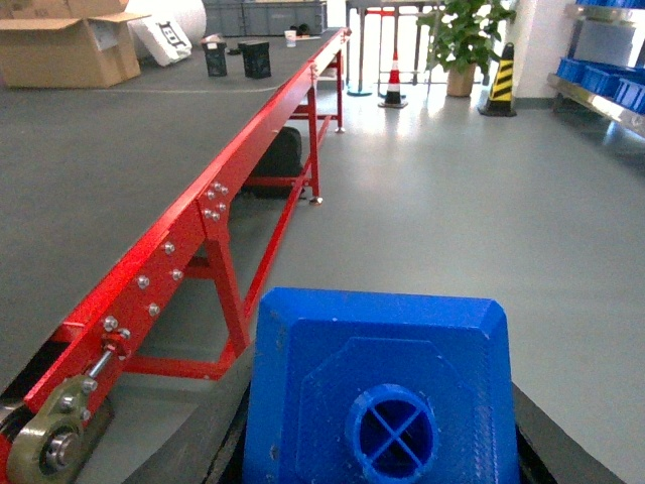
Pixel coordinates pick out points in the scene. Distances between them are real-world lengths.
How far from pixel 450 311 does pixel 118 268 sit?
0.622 metres

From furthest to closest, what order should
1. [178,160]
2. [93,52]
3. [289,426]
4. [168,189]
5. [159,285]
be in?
1. [93,52]
2. [178,160]
3. [168,189]
4. [159,285]
5. [289,426]

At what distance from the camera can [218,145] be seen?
1.027m

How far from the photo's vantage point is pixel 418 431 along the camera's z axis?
0.211ft

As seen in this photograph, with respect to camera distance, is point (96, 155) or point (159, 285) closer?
point (159, 285)

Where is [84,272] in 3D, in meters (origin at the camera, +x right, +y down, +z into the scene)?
(-0.358, 0.030, 0.588)

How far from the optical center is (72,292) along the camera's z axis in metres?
0.550

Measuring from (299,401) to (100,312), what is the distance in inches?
21.20

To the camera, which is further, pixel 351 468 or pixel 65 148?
pixel 65 148

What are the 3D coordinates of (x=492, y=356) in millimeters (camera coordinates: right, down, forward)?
(26, 17, 66)

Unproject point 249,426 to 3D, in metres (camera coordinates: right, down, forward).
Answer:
(-0.013, 0.029, 0.067)

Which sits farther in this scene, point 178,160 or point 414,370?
point 178,160

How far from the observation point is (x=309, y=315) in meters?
0.065

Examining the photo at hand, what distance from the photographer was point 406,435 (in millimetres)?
65

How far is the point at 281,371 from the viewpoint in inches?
2.52

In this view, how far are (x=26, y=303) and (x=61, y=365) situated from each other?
0.501 ft

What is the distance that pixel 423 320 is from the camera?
65 mm

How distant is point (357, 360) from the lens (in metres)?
0.065

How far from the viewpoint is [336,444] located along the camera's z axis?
0.064 metres

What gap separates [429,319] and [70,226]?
2.628 ft

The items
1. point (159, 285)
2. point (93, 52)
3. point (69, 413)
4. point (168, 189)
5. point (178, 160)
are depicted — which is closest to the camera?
point (69, 413)

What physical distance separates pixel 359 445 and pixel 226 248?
0.926 m

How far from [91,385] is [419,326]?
51.6 centimetres
